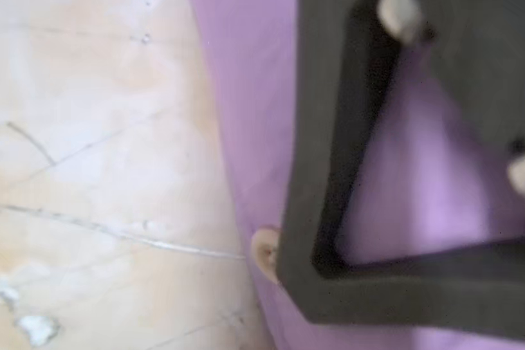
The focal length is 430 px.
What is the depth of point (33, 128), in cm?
9.2
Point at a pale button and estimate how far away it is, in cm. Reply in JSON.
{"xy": [264, 245], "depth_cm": 10.3}
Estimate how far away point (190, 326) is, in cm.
11.1
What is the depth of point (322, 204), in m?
0.077
